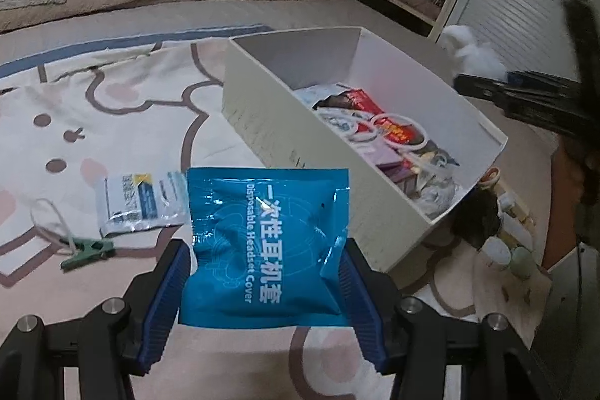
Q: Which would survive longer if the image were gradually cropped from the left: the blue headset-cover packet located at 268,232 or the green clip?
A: the blue headset-cover packet
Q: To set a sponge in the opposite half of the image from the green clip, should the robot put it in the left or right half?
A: right
